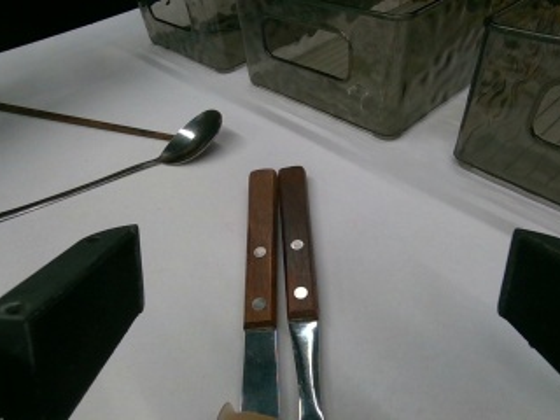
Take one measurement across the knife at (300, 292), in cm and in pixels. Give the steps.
True size ≈ 1.3 cm
Edge pixels: (286, 294), (315, 292)
Apparent size = √((315 − 286)² + (294 − 292)²) = 29 px
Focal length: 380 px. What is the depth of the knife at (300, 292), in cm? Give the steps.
Distance from the camera = focal length × true size / apparent size = 380 × 1.3 / 29 = 17.0 cm
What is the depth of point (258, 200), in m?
0.202
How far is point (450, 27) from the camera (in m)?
0.224
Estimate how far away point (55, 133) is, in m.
0.308
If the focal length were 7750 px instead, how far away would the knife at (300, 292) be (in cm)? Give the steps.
Distance from the camera = focal length × true size / apparent size = 7750 × 1.3 / 29 = 347.4 cm
